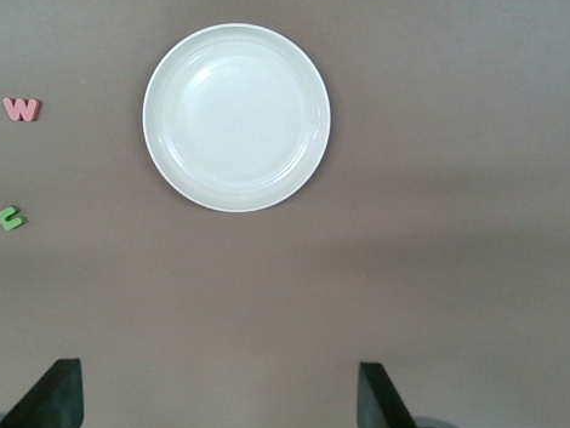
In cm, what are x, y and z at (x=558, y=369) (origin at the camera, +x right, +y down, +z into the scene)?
(35.5, 20.2, 63.5)

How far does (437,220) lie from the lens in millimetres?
565

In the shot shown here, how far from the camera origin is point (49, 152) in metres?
0.510

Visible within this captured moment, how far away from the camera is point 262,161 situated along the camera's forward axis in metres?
0.527

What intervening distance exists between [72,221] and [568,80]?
0.583 m

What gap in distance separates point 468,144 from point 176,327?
1.347 ft

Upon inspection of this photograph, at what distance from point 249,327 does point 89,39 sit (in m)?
0.382

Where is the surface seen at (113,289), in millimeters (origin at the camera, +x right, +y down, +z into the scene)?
(-210, 92, 563)

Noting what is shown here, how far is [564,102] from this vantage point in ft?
1.766

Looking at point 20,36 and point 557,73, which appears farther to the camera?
point 557,73

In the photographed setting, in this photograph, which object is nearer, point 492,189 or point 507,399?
point 492,189

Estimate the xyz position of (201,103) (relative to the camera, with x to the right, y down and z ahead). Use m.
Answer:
(-0.091, -0.120, 0.504)

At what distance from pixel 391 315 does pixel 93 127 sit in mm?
419

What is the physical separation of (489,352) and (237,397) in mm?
331

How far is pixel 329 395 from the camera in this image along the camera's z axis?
0.624m

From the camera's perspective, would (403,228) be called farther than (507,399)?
No

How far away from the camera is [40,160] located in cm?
51.2

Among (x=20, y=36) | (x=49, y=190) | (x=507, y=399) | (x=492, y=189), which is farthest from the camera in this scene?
(x=507, y=399)

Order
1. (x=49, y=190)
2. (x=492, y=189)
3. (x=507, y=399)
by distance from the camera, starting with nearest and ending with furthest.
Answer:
(x=49, y=190) → (x=492, y=189) → (x=507, y=399)

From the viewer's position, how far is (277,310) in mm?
584

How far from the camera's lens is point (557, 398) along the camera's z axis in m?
0.647

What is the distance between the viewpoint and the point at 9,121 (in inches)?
19.56

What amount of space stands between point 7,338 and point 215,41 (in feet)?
1.465
